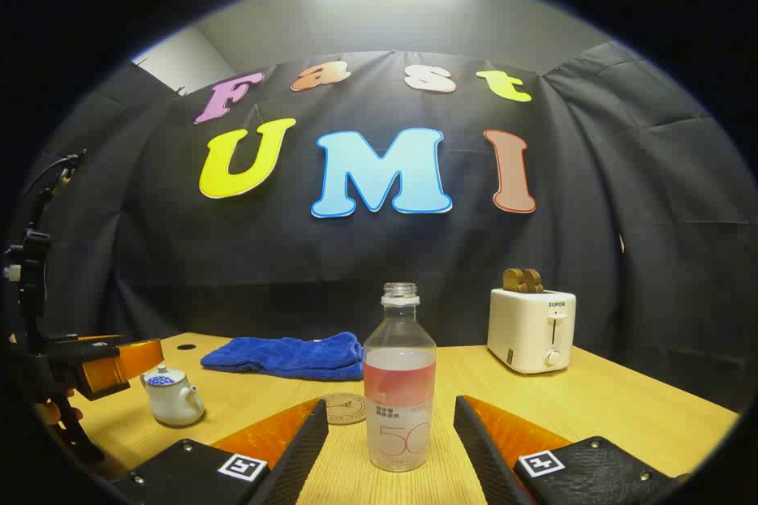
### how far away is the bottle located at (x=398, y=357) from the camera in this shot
16.6 centimetres

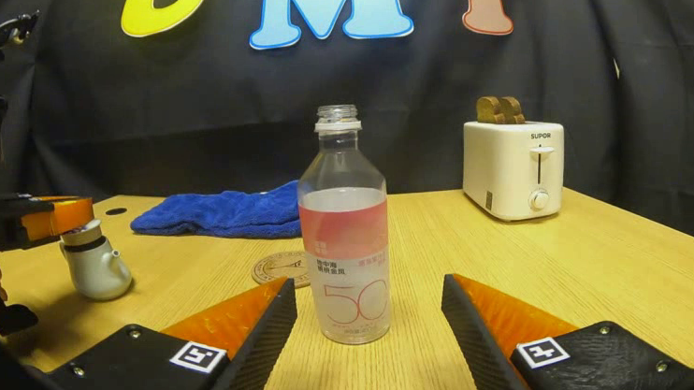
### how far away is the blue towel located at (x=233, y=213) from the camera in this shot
43.5 centimetres

